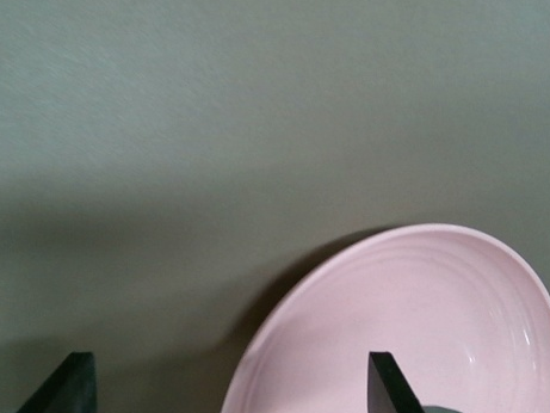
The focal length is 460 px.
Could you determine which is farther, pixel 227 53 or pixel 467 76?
pixel 467 76

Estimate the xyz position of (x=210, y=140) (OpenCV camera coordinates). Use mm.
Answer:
(-27, -28, 193)

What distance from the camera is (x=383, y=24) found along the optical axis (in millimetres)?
218

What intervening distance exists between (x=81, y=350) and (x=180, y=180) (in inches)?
3.07

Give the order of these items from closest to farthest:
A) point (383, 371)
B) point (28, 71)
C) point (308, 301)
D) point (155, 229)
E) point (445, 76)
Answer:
point (383, 371) → point (28, 71) → point (155, 229) → point (308, 301) → point (445, 76)

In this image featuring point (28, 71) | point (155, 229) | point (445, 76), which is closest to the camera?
point (28, 71)

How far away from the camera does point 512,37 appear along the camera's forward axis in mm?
249

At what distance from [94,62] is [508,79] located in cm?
21.2

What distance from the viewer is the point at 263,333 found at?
0.625ft

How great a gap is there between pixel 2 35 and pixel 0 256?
8.1cm

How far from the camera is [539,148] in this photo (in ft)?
0.869

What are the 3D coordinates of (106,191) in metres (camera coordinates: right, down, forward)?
(-0.066, -0.006, 0.180)

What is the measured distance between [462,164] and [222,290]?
0.465ft

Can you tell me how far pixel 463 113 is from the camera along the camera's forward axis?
242 mm

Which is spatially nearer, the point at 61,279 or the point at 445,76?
the point at 61,279

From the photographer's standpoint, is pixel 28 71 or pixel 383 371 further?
pixel 28 71

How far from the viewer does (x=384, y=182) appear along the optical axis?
22.8 cm

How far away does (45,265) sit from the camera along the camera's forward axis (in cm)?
17.4

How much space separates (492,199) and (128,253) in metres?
0.193

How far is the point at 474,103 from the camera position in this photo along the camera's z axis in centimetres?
24.4

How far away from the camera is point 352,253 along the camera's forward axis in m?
0.207

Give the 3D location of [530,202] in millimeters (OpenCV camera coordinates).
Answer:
(146, -3, 267)

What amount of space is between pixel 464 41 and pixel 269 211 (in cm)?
13.7
